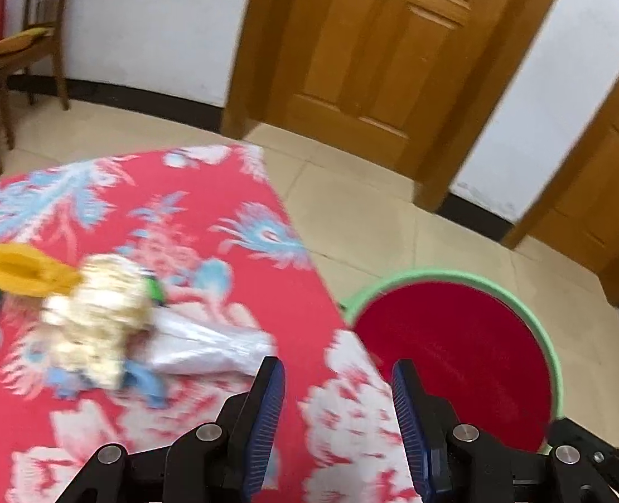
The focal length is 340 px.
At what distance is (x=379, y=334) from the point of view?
1.253 ft

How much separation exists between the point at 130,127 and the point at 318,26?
35.70 inches

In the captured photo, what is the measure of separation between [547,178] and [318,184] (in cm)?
93.6

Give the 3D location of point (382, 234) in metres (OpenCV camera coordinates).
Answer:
(0.261, -0.062, 1.217)

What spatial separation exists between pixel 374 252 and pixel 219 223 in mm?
905

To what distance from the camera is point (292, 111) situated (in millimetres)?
1482

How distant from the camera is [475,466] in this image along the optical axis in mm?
58

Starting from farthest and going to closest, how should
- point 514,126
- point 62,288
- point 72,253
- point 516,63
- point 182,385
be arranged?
1. point 514,126
2. point 516,63
3. point 72,253
4. point 182,385
5. point 62,288

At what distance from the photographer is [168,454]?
0.216 feet

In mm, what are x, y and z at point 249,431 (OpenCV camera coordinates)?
(-16, 44, 77)

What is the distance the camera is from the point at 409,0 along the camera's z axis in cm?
103.1

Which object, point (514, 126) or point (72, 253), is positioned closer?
point (72, 253)

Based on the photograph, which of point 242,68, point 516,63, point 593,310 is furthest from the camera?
point 593,310

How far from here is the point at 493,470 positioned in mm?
55

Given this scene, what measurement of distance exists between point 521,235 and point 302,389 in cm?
148.4

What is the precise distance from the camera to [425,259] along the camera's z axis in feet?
3.889

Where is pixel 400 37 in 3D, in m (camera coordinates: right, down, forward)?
(0.335, -0.858, 1.145)

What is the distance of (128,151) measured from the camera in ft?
3.995

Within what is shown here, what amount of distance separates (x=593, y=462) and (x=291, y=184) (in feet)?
4.113

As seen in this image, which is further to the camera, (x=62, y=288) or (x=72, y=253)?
(x=72, y=253)

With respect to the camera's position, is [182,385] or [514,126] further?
[514,126]

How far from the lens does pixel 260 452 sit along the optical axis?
3.10 inches

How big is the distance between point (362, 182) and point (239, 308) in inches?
49.13
